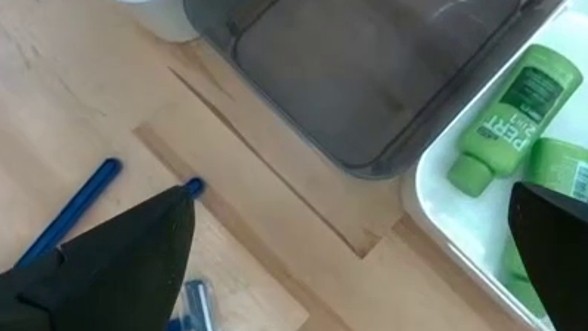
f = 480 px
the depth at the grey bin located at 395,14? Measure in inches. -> 12.0 in
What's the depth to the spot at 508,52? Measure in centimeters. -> 26.0 cm
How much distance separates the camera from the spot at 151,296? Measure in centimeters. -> 8.8 cm
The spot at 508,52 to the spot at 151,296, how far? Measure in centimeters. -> 24.1 cm
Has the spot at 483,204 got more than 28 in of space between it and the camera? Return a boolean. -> false
